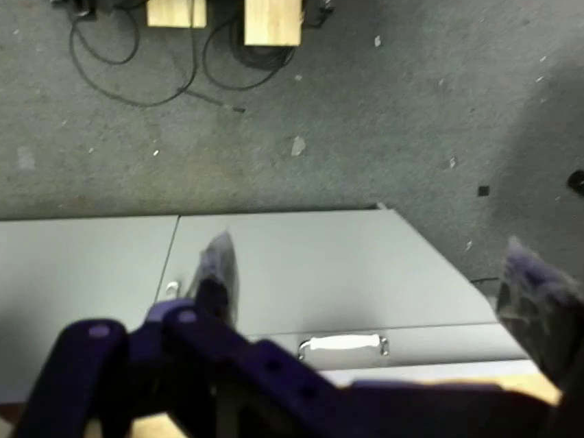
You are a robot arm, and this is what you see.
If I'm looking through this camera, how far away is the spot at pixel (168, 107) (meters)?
1.650 m
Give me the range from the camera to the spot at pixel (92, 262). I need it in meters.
1.238 m
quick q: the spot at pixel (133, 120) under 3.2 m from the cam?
yes
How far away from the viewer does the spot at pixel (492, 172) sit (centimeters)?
185.9 cm
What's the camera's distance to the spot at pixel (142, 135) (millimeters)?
1666 mm
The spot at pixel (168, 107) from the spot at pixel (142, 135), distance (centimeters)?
13.0 cm
